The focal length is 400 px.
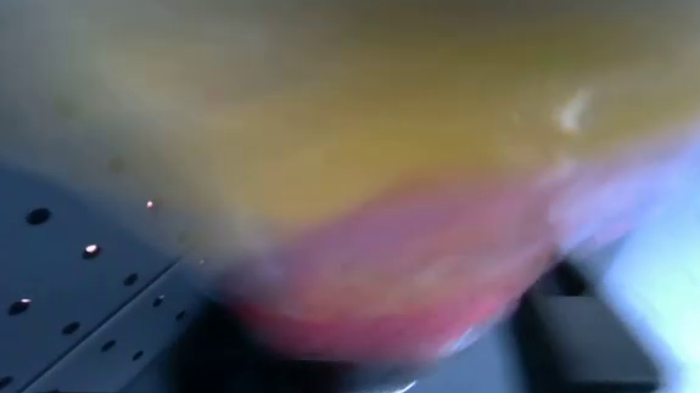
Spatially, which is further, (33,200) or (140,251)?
(140,251)

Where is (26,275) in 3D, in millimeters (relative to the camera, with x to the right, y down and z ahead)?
(-96, 23, 118)

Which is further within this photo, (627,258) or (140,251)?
(627,258)

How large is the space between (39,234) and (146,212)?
1.20 inches

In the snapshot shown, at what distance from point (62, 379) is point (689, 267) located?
324 millimetres

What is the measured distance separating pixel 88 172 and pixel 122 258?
0.041m

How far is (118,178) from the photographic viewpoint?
12.4 centimetres

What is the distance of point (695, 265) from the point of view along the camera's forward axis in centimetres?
22.8

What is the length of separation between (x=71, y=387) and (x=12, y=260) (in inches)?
3.14

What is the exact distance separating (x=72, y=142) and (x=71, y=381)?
109 mm

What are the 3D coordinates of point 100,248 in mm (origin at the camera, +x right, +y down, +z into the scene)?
(-83, 18, 134)

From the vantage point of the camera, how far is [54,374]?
151 millimetres

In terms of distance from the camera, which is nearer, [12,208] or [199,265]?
[12,208]

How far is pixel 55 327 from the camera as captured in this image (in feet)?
0.454

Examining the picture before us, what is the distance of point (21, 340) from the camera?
131mm

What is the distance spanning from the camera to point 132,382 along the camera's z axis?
192 millimetres

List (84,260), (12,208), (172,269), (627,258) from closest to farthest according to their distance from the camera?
(12,208) → (84,260) → (172,269) → (627,258)

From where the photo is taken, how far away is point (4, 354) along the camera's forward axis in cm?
12.9

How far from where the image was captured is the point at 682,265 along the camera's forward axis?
0.749 feet

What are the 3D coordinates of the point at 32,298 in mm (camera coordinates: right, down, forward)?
(-99, 32, 125)

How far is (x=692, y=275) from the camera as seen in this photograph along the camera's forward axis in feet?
0.739

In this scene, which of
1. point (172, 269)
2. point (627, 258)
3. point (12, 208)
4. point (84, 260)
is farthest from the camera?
point (627, 258)

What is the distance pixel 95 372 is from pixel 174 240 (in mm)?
71
